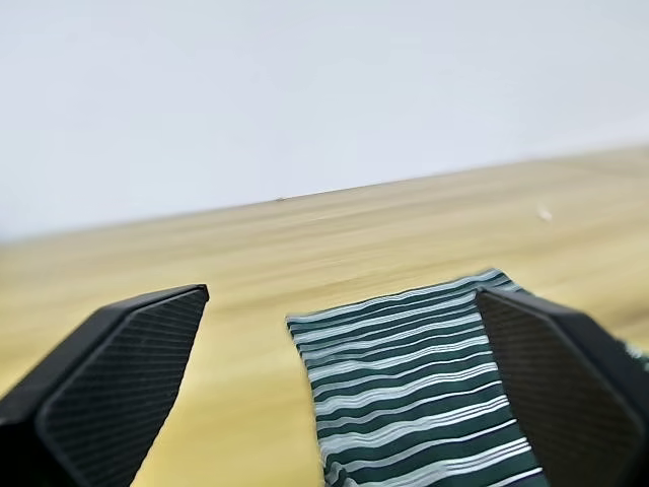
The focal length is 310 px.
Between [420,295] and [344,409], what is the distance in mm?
183

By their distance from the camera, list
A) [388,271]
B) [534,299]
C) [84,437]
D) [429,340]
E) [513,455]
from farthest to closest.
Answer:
1. [388,271]
2. [429,340]
3. [513,455]
4. [534,299]
5. [84,437]

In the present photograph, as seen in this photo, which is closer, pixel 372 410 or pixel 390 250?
pixel 372 410

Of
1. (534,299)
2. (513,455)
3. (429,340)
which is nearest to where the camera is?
(534,299)

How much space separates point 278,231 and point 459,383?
0.448 m

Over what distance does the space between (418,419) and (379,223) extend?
417 mm

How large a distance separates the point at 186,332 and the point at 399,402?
8.35 inches

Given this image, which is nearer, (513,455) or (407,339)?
(513,455)

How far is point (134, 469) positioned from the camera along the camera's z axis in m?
0.063

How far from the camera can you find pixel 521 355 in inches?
2.79

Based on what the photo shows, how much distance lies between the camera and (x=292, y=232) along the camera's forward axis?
1.989ft

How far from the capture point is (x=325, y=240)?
1.831ft

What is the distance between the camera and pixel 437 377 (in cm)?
26.7

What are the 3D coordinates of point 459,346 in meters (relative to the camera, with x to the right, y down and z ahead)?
(0.126, 0.081, 0.298)

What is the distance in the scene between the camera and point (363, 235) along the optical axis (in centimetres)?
55.8

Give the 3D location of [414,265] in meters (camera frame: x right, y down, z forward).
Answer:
(0.124, 0.003, 0.451)

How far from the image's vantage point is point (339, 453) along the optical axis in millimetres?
221

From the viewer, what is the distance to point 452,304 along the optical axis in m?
0.360

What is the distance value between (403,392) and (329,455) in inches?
3.07

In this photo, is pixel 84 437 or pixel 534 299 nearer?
pixel 84 437

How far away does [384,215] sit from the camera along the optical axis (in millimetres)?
635

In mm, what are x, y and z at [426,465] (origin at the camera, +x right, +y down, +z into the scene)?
(64, 135, 206)

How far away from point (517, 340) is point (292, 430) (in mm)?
221
